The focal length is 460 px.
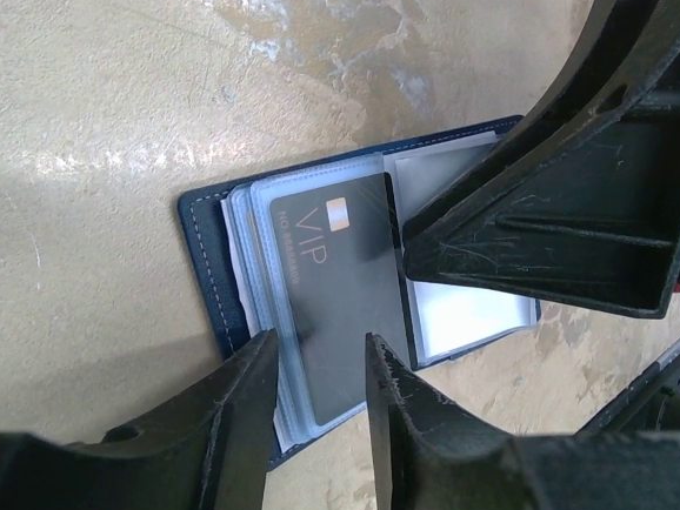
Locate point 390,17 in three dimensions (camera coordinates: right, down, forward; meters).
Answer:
(0.020, -0.097, 0.188)

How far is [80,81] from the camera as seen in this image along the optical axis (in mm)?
124

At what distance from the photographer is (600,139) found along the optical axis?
0.430 ft

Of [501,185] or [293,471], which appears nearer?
[501,185]

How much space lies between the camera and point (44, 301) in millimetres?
122

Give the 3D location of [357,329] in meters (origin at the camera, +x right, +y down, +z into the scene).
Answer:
(0.006, 0.028, 0.172)

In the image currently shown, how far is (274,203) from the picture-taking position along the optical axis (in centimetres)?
14.6

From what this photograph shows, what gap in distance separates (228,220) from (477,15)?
0.16 m

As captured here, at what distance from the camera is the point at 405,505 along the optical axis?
0.206 feet

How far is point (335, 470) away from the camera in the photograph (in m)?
0.19

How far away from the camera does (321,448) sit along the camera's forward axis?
0.605 ft

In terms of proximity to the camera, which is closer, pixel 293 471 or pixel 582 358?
pixel 293 471

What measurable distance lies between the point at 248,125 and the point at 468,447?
0.12m

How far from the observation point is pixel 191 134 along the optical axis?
0.470ft

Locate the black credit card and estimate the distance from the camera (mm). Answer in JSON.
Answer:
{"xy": [338, 299], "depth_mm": 165}

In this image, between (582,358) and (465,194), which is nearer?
(465,194)

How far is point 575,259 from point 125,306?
0.459 ft
